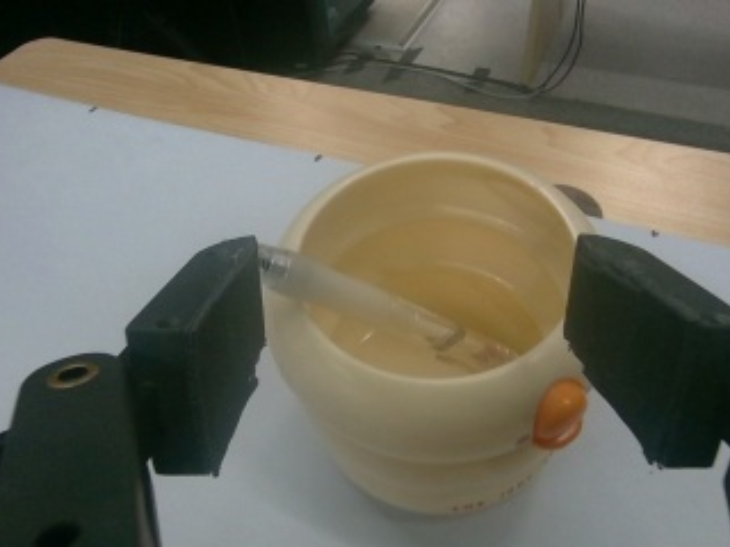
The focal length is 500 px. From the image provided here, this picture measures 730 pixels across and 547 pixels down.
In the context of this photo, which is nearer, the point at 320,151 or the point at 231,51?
the point at 320,151

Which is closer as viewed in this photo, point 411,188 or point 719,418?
point 719,418

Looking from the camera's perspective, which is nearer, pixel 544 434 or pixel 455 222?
pixel 544 434

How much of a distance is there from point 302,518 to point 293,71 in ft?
5.109

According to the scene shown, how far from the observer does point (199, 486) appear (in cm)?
20.8

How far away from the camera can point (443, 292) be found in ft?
0.693

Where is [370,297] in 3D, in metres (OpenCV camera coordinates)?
(0.002, 0.007, 0.146)

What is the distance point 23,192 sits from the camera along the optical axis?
0.336 meters

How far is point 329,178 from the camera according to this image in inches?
12.02

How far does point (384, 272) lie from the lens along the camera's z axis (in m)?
0.199

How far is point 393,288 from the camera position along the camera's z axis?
206 mm

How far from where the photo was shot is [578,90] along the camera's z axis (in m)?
1.358

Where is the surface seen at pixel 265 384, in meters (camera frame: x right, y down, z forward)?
(-0.046, 0.051, 0.231)

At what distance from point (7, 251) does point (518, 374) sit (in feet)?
1.042

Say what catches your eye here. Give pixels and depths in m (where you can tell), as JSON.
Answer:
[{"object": "cup", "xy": [432, 420], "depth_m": 0.119}, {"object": "clear rod", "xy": [377, 304]}, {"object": "orange knob", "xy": [560, 413], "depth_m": 0.117}]

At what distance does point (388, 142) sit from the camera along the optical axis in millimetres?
355

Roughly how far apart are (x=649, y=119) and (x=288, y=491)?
1399 mm

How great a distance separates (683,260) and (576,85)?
1.314m
